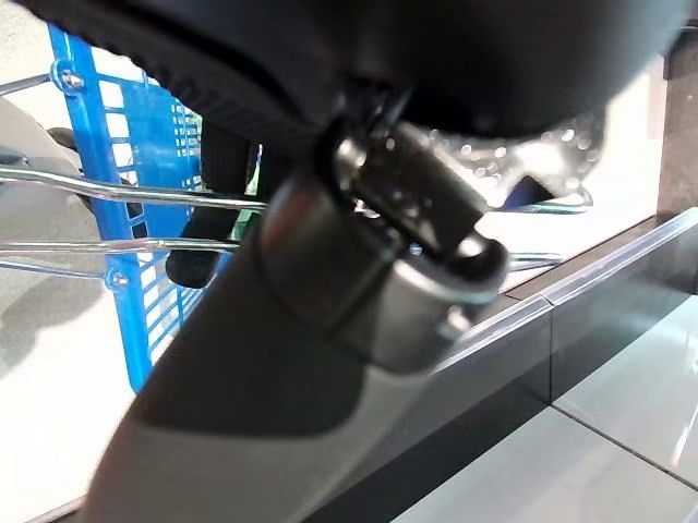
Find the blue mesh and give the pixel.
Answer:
[105,143]

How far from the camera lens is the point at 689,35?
91.6 centimetres

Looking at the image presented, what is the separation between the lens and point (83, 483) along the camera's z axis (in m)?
0.52

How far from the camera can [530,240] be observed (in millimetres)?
886

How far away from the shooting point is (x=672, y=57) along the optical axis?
0.97m
